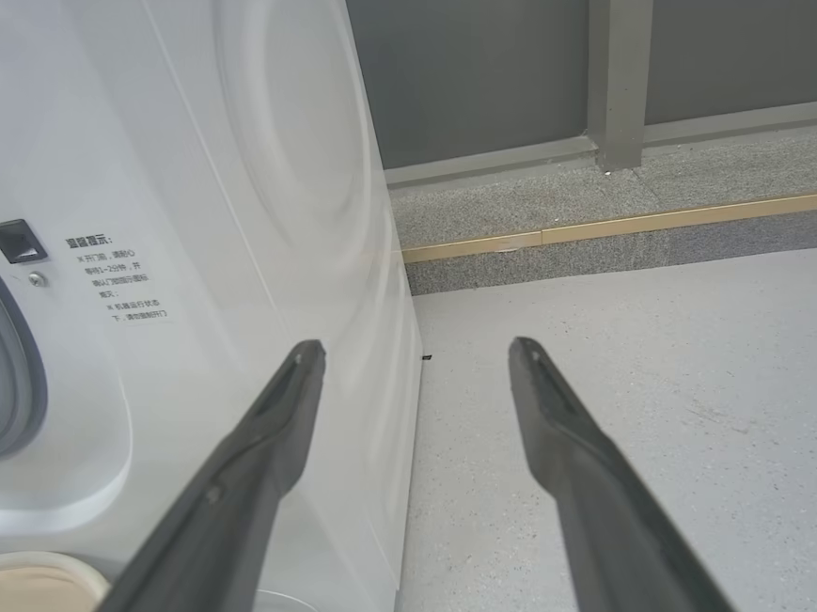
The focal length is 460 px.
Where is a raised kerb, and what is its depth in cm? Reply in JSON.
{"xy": [693, 216], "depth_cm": 87.6}
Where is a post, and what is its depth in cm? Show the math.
Position in the image: (617, 53)
Opposite edges: (588, 59), (649, 60)
Size in pixels = sqrt((649 - 588)^2 + (60 - 59)^2) = 61 px
Actual size ≈ 11.7 cm
Distance = focal length * actual size / size in pixels = 460 * 11.7 / 61 = 88.2 cm
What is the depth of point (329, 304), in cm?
38.6
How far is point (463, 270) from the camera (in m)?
0.97
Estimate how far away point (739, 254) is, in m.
0.91
